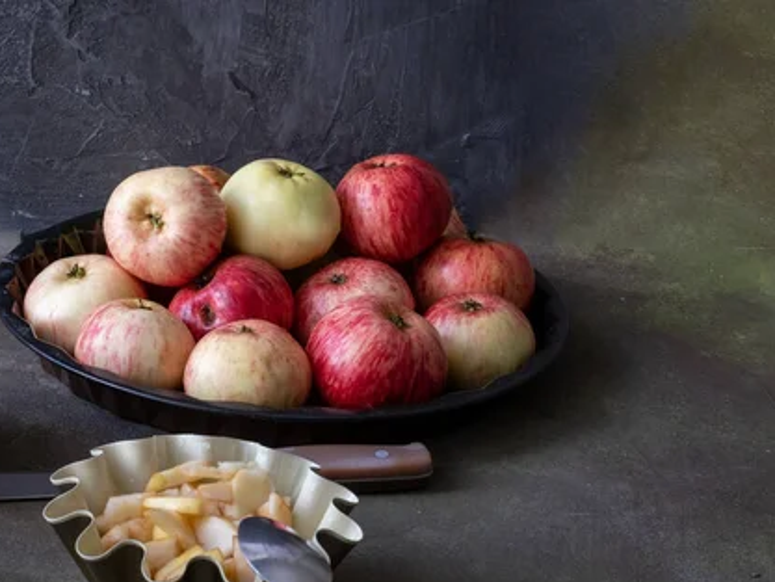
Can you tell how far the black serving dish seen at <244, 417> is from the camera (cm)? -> Roughly 93.8 cm.
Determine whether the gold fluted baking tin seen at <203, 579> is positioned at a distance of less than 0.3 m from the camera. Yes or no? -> No
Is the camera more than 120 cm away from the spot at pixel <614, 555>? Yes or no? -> No
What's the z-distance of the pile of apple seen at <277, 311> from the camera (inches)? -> It's roughly 39.6 in from the lens.
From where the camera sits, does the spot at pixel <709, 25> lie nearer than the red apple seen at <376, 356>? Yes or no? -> No
